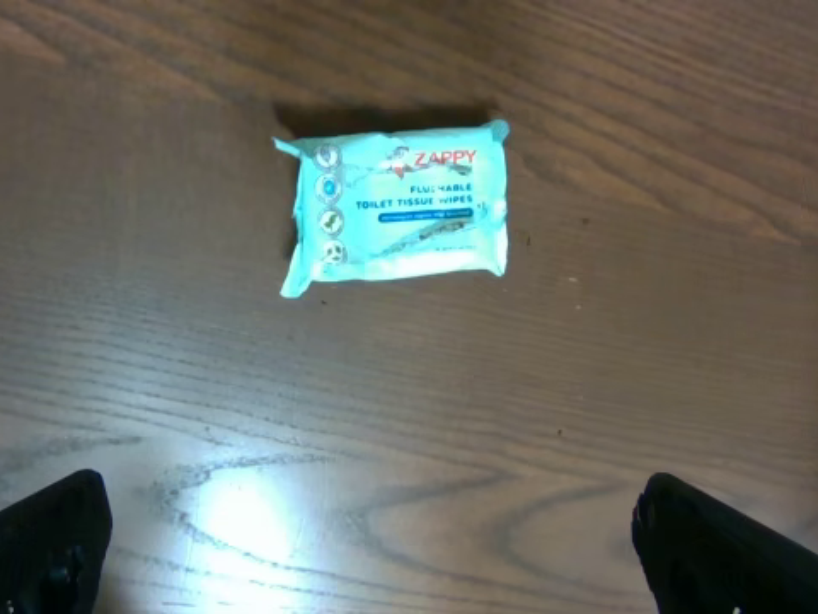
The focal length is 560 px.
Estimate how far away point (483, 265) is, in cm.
29.6
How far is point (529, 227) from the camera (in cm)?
32.5
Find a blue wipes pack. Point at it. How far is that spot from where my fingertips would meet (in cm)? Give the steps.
Where the fingertips would meet: pixel (362, 504), depth ~ 9.5 cm
Blue wipes pack: pixel (401, 210), depth ~ 27.5 cm
Ahead = object depth - fingertip depth = 27.5 - 9.5 = 18.0 cm
Right of the fingertips ~ 1.7 cm
Down from the fingertips ~ -8.2 cm
Distance = sqrt(ahead**2 + right**2 + down**2) = sqrt(18.0**2 + 1.7**2 + (-8.2)**2) = 19.9 cm
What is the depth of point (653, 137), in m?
0.332
